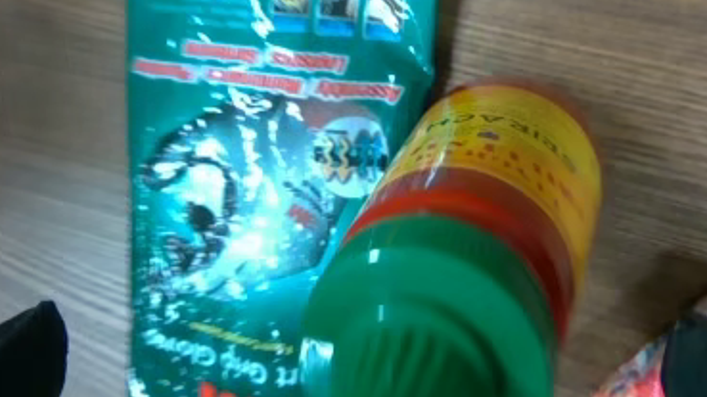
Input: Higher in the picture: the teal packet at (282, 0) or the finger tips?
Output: the teal packet at (282, 0)
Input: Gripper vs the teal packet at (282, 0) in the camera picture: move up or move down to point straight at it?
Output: up
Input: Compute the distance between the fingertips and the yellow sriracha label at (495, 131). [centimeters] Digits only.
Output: 7.7
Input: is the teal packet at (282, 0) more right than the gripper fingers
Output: nope
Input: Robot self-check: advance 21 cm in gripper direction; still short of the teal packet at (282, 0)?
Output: nope
